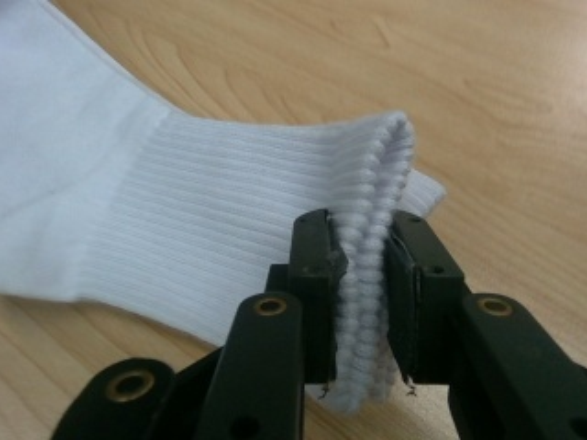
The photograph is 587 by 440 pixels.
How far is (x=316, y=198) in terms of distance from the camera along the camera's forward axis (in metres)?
0.122

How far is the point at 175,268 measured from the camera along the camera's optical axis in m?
0.127

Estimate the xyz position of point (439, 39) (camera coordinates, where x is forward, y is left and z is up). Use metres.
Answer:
(0.177, -0.067, 0.083)

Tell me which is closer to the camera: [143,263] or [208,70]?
[143,263]

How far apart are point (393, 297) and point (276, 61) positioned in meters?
0.135

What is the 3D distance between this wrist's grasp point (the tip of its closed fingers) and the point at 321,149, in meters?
0.035

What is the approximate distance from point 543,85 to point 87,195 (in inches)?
7.46

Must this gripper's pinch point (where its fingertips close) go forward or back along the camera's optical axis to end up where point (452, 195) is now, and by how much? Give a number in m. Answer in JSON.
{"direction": "forward", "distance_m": 0.032}

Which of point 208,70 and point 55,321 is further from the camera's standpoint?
point 208,70

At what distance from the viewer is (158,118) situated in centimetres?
17.3

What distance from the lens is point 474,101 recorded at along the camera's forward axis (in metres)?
0.160

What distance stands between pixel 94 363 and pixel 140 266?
3.6cm

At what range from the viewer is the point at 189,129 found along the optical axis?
166 millimetres

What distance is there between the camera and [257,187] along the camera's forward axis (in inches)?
5.32

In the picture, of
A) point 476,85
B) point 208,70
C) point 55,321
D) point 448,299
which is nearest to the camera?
point 448,299

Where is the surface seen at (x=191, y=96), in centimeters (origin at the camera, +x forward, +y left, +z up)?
(17.9, 4.4, 5.5)

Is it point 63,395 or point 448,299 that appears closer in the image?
point 448,299

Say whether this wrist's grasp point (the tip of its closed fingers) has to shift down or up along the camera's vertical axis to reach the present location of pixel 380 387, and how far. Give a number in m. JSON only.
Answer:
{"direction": "down", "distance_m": 0.032}

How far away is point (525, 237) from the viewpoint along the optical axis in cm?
13.3

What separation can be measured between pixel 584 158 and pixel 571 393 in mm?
129

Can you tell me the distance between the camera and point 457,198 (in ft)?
0.467

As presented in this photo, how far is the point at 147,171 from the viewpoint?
160mm

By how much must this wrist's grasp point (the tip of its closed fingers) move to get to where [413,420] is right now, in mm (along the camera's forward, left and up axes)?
(3, -18, -53)

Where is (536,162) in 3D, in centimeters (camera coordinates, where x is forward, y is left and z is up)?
(14.5, -9.3, 2.2)

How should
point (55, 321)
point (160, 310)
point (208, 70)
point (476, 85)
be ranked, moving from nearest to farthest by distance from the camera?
point (160, 310) < point (55, 321) < point (476, 85) < point (208, 70)

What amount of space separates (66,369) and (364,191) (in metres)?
0.113

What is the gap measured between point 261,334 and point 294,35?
0.535 feet
